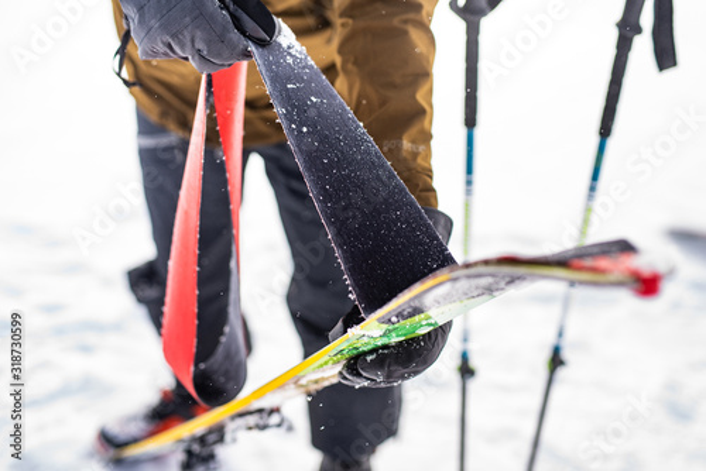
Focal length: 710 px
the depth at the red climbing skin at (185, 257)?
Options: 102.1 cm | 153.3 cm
102.1 cm
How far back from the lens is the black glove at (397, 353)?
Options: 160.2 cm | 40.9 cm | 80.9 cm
80.9 cm
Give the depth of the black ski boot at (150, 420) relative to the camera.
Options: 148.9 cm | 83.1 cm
148.9 cm
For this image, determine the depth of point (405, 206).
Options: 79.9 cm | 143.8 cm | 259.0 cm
79.9 cm
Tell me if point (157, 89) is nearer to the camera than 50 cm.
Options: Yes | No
No
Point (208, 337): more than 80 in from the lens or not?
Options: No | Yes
No
